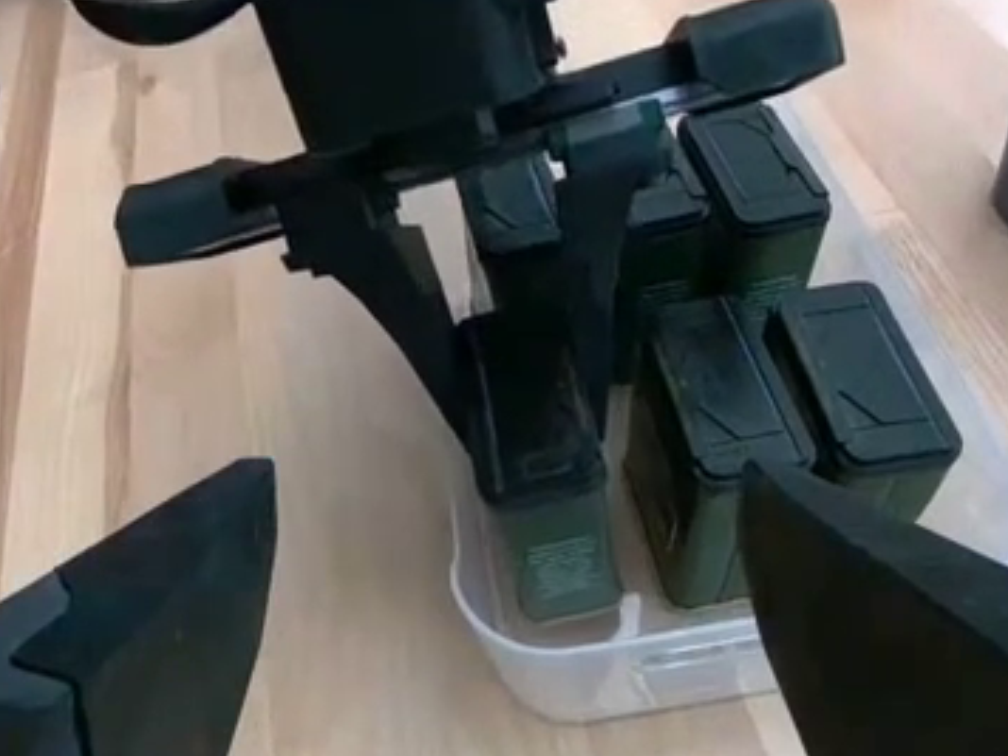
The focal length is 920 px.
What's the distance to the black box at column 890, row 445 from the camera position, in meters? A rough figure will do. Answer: Depth: 0.22 meters.
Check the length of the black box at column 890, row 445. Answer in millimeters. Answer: Somewhere around 64 millimeters.
